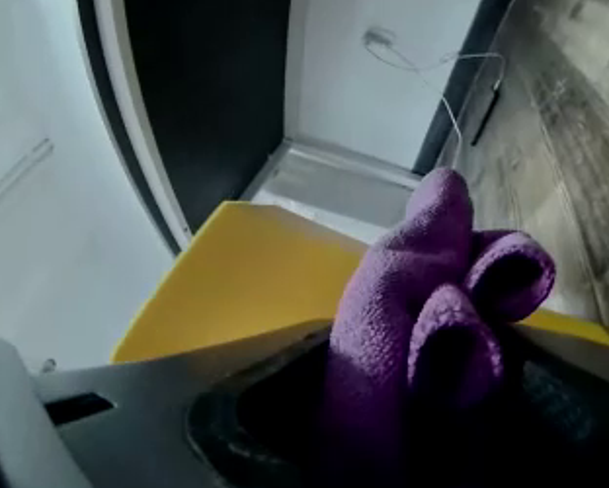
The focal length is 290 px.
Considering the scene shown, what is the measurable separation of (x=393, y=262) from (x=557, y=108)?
41.4 centimetres

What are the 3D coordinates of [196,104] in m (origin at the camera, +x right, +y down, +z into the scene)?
(-0.293, -0.335, 0.724)

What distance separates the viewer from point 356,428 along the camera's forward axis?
0.080 meters

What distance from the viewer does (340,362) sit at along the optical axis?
3.44 inches

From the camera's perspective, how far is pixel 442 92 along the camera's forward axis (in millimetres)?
905

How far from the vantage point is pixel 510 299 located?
0.083 meters

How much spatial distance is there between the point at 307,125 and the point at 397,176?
47.9 centimetres

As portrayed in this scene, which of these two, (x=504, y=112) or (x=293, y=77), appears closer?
(x=504, y=112)

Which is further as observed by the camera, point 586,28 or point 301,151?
point 301,151

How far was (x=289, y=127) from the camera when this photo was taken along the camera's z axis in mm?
1328

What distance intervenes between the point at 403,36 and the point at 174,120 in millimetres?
760

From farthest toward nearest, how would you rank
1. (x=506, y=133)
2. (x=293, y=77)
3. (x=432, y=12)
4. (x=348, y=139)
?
1. (x=348, y=139)
2. (x=293, y=77)
3. (x=432, y=12)
4. (x=506, y=133)

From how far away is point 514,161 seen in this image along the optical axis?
0.400 metres

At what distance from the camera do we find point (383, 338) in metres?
0.083

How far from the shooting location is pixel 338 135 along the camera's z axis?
128.0cm

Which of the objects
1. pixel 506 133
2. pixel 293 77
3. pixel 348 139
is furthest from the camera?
pixel 348 139

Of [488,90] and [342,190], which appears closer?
[488,90]

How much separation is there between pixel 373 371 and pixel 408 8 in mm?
1054

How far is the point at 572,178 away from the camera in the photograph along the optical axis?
23.2 centimetres

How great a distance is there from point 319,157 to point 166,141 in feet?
2.603

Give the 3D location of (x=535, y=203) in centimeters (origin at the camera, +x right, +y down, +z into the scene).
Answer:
(30.2, -4.2, 30.9)

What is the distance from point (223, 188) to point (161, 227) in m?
0.292

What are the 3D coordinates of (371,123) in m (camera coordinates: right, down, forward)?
(0.265, -0.504, 1.156)
